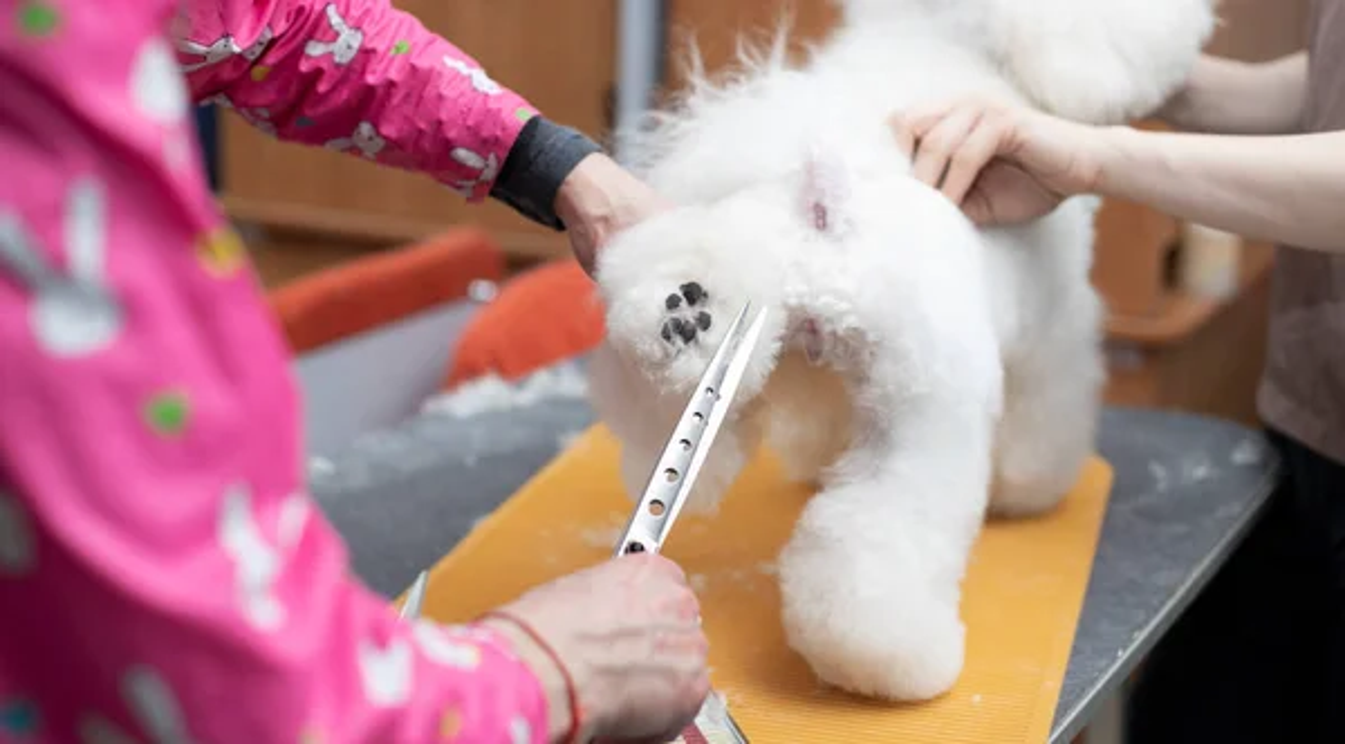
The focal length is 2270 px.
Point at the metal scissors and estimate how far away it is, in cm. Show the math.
Location: (691, 438)
Edge pixels: (635, 552), (763, 310)
Apparent size = sqrt((763 - 635)^2 + (552 - 310)^2) = 274 px
Actual size: about 13.5 cm
Distance = focal length * actual size / apparent size = 2270 * 13.5 / 274 = 111.8 cm
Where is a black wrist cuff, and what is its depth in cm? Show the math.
Location: (541, 169)
Edge pixels: (518, 211), (563, 126)
Apparent size = sqrt((563 - 518)^2 + (211 - 126)^2) = 96 px
Actual size: about 5.5 cm
Distance = focal length * actual size / apparent size = 2270 * 5.5 / 96 = 130.1 cm
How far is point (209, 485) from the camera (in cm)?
82.6
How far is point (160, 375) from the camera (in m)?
0.815
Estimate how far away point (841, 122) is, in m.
1.284
